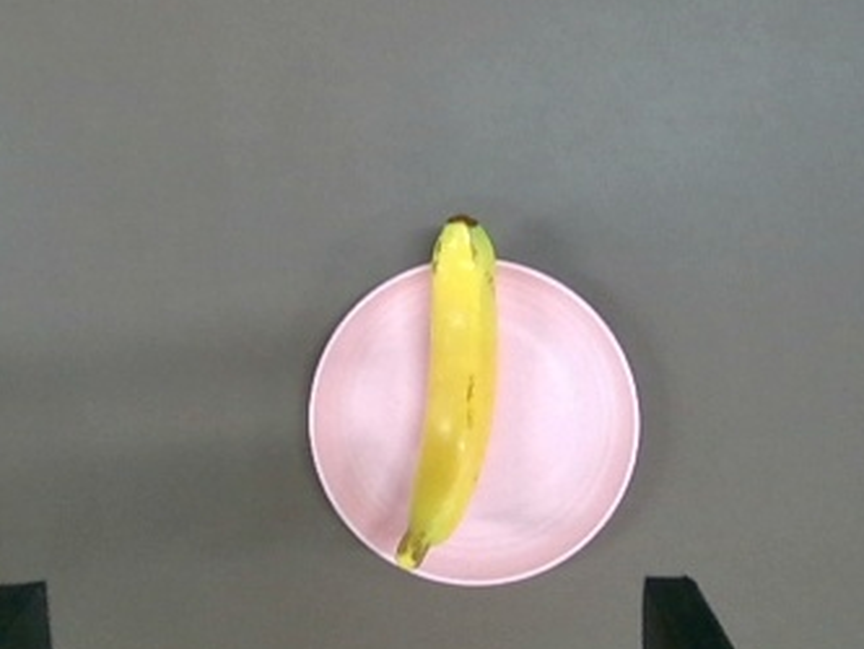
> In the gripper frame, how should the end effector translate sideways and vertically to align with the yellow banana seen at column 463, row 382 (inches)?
1.7 in right; 2.7 in down
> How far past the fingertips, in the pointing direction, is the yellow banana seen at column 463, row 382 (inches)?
15.4 in
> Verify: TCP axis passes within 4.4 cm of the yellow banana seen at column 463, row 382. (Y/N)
N
